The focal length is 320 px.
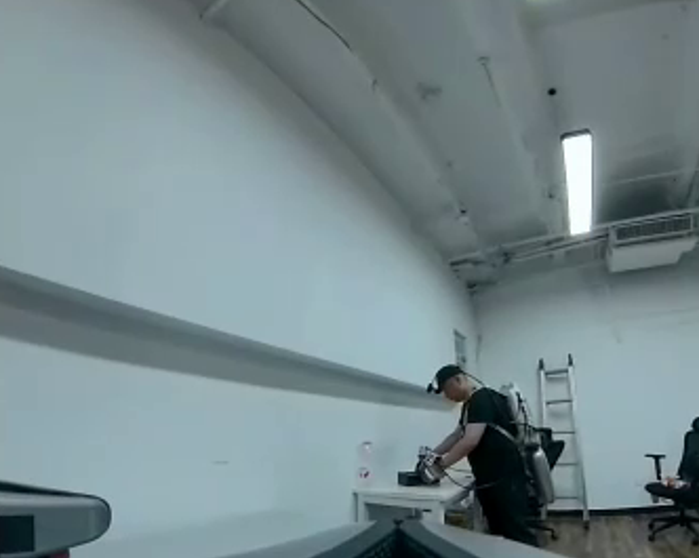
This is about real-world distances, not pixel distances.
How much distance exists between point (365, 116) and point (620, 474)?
3.910 metres

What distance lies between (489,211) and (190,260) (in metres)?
2.788

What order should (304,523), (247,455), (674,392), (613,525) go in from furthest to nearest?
(674,392), (613,525), (247,455), (304,523)

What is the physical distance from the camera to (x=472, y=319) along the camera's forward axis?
146.85 inches

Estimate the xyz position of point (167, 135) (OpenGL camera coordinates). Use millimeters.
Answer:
(-728, 596, -1250)

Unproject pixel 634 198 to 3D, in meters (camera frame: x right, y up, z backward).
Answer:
(2.784, 1.005, -2.562)

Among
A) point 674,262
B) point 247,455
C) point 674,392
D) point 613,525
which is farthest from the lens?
point 674,262

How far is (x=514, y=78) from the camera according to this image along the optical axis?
1925mm

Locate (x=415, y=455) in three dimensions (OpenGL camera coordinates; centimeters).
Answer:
(48.3, -133.3, -213.9)

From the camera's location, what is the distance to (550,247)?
3126 millimetres

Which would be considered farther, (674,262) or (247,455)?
(674,262)

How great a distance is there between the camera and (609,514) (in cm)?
193.3

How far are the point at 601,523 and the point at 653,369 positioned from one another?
170.5 centimetres

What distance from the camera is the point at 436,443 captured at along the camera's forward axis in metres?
2.467

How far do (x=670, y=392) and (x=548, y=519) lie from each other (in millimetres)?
1870

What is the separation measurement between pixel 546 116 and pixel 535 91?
0.808 feet

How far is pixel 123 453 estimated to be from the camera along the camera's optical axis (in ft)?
2.810

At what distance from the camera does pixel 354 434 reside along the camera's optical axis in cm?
172.9

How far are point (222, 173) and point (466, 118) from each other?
1757mm

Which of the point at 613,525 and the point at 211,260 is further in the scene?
the point at 613,525

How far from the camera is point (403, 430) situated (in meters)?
2.125

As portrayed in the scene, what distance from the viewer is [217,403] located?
119.4 cm
